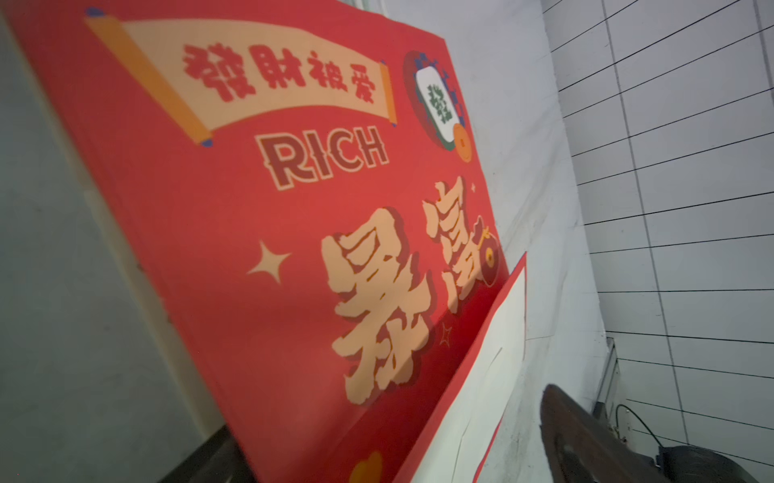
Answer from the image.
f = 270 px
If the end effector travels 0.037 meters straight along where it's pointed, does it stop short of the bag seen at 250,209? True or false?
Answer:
false
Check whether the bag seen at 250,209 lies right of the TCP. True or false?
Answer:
false
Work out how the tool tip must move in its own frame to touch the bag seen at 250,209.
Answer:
left by 0.047 meters, up by 0.058 meters and forward by 0.019 meters
